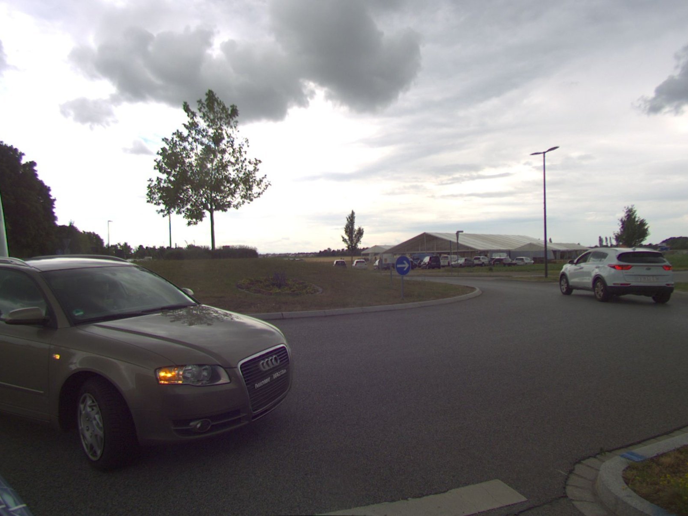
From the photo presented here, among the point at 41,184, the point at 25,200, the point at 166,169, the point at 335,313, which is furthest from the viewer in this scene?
the point at 41,184

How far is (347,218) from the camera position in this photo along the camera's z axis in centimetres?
3984

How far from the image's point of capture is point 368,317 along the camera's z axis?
959cm

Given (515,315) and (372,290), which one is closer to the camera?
(515,315)

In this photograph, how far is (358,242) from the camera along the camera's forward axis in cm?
4001

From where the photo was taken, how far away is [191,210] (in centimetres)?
1900

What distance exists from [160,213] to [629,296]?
1828 centimetres

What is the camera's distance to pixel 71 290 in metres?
4.40

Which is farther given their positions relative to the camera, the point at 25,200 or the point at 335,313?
the point at 25,200

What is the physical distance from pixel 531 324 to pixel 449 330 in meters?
1.83

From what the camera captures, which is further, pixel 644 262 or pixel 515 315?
pixel 644 262

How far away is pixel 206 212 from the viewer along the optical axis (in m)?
20.4

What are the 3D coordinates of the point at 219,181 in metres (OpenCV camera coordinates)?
(-6.06, -3.61, 20.60)

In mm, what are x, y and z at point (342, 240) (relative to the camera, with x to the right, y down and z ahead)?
(-186, -1555, 39832)

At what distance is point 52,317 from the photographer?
4917 mm

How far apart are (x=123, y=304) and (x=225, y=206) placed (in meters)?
17.3

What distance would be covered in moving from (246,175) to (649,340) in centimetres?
1736

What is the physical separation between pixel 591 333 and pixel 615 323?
5.66 feet

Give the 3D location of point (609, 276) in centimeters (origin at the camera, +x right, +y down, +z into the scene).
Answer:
(770, 51, 1289)

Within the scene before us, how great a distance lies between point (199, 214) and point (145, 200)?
2.68 m

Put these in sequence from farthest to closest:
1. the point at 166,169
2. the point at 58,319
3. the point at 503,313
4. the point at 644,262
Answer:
the point at 166,169 → the point at 644,262 → the point at 503,313 → the point at 58,319

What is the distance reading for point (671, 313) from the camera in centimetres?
1069

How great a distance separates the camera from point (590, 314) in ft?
34.3
